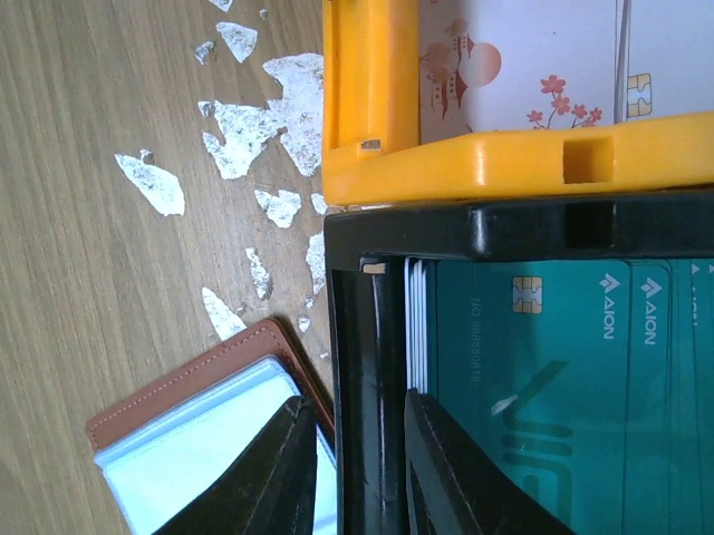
[request] How far does the spot at x=567, y=456 lie from the point of view of this shot? Round it. Write numbers in words.
[reply] five inches
[request] How far does the spot at x=648, y=505 lie from the point of view of this shot? Round it. Write numbers in words.
[reply] five inches
[request] How far does the spot at x=297, y=515 lie from the point of view of this shot? Round it. Write numbers in words.
[reply] three inches
[request] How far does the spot at x=269, y=250 lie from the point of view of this shot? Round it. Write numbers in words.
[reply] six inches
[request] How far does the spot at x=161, y=188 lie from the point of view of this shot? Round it. Write numbers in words.
[reply] seven inches
[request] How far does the spot at x=277, y=168 lie from the point of view of this shot? Round it. Write numbers in words.
[reply] six inches
